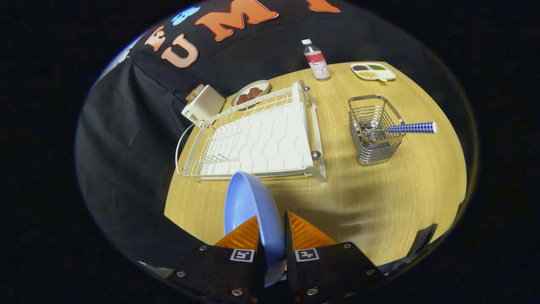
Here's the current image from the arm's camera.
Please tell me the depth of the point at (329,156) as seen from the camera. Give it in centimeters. 25.6 centimeters
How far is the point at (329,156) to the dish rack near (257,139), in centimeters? 19.8 centimeters
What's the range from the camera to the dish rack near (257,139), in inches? 14.5 inches
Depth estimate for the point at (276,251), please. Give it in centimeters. 8.2 centimeters
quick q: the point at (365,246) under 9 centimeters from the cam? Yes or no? No
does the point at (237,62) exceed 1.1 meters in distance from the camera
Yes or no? No
